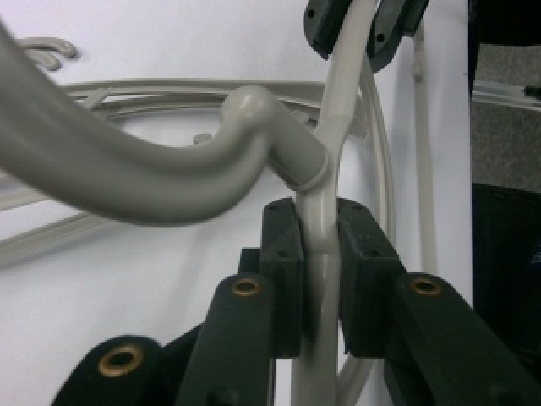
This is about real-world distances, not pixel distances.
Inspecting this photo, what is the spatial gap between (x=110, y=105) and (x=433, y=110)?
0.736 feet

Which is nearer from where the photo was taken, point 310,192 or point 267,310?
point 267,310

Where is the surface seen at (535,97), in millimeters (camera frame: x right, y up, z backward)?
(844, 338, -1135)

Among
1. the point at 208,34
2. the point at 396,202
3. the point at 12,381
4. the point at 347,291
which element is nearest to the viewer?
the point at 347,291

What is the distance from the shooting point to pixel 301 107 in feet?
0.815

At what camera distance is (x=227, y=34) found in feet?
0.987

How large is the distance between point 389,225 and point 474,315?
0.490 feet

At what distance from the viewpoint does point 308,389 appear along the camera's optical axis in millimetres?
84

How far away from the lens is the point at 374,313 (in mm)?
78

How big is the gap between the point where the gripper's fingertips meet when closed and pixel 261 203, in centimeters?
11.1

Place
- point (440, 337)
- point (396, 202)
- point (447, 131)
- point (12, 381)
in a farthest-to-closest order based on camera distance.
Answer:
1. point (447, 131)
2. point (396, 202)
3. point (12, 381)
4. point (440, 337)

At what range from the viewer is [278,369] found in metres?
0.175

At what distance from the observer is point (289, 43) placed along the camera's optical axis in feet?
0.965

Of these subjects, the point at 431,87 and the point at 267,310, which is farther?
the point at 431,87

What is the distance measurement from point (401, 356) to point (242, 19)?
30.8cm

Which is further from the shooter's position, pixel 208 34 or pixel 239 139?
pixel 208 34

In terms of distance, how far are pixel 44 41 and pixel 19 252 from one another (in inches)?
7.13

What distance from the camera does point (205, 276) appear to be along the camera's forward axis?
200mm

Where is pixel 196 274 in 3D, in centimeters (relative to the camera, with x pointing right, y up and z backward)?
(-4.0, -3.9, -20.0)

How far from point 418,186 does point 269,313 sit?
188 mm

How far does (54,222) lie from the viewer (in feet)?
0.710

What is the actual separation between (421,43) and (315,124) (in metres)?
0.126

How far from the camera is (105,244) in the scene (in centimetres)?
21.1

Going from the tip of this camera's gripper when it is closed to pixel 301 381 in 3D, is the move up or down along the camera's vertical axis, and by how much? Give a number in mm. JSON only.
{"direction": "down", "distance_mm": 35}

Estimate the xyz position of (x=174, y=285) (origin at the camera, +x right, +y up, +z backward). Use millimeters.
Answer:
(-51, -44, -198)

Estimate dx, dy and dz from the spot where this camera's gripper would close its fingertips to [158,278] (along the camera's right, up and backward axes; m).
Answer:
(-0.075, -0.034, -0.088)

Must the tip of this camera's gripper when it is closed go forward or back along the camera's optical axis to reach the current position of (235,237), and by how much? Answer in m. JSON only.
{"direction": "forward", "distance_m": 0.099}
